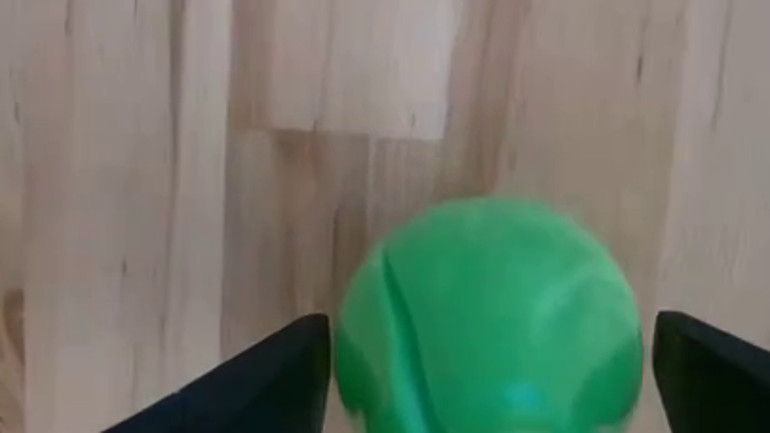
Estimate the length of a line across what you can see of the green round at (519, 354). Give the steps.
Real size ≈ 4.5 cm
Edges: (342, 401), (640, 323)
Apparent size = sqrt((640 - 342)^2 + (401 - 323)^2) = 308 px
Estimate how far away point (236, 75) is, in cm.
12.2
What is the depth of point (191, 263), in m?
0.127
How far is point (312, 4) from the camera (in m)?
0.119
